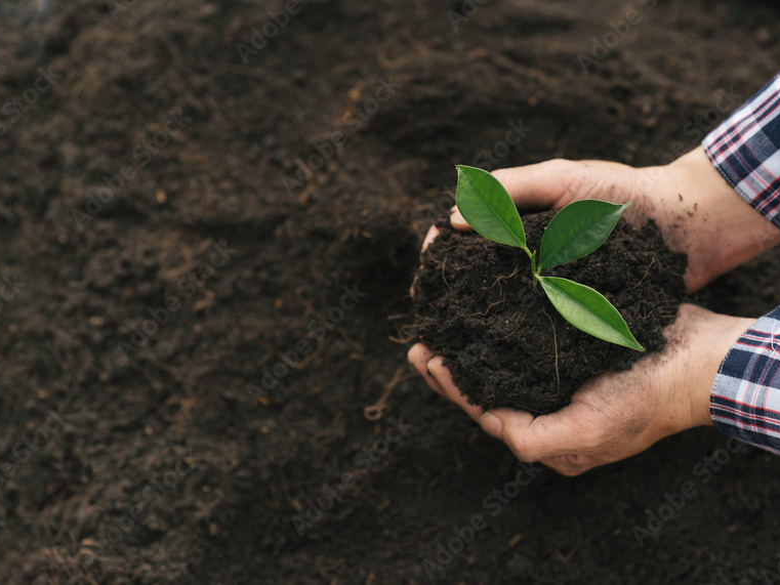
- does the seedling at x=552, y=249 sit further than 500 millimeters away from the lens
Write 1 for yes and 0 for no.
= 0
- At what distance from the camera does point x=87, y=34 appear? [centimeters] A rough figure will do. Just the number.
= 48
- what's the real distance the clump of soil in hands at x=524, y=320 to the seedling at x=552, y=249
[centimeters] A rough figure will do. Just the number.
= 4
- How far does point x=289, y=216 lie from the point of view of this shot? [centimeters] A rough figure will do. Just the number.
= 43
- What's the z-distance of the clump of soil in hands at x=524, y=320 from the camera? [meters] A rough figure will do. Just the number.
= 0.33
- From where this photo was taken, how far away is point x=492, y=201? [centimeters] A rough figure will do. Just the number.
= 31
